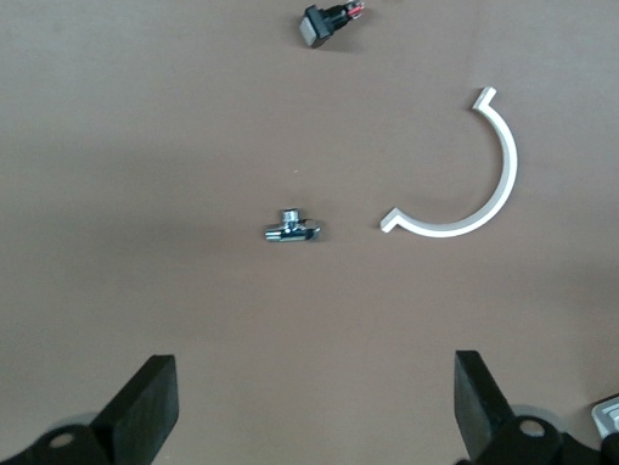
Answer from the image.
How far do I need to slide sideways to line up with the white curved strip?
[A] right 65 millimeters
[B] left 65 millimeters

A

Operator check: the small dark component at [318, 27] left or right of TCP?
[A] left
[B] right

A

What up/down adjustment of the end effector, in its own frame, centers it on the small dark component at [318, 27]?
[A] up 190 millimeters
[B] down 190 millimeters

A

How far forward must the end effector still travel before its fingertips draw even with the small dark component at [318, 27]?
[A] 1230 millimeters
[B] 313 millimeters
[C] 2436 millimeters
[D] 621 millimeters

B

